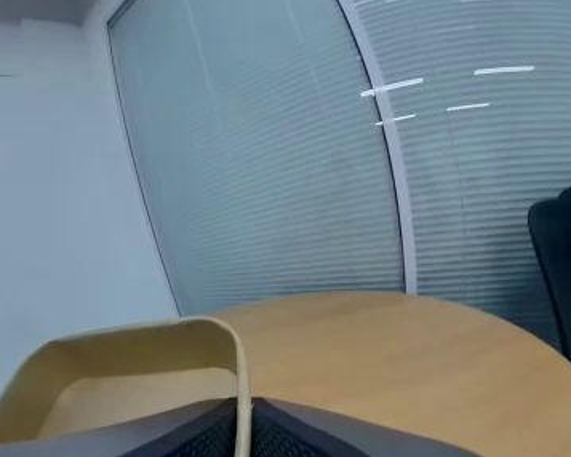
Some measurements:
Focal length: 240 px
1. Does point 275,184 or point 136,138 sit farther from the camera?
point 136,138
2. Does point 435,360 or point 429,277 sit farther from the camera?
point 429,277
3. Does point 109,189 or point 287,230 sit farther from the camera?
point 109,189
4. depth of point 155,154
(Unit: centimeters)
94.9
